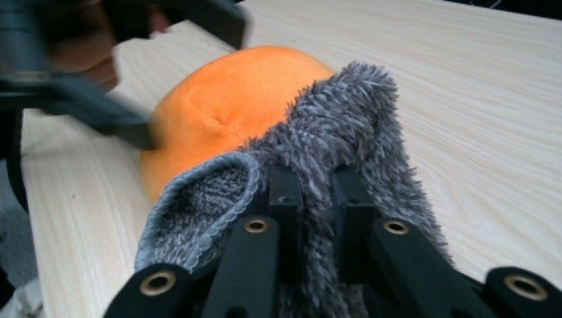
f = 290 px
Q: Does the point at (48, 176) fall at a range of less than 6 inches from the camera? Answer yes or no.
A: no
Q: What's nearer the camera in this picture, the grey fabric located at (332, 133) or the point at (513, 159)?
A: the grey fabric located at (332, 133)
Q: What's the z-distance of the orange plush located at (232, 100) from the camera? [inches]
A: 4.5 inches
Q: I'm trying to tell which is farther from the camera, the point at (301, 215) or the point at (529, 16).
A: the point at (529, 16)
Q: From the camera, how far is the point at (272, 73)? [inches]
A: 4.7 inches
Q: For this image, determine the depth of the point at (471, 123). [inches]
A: 9.8 inches
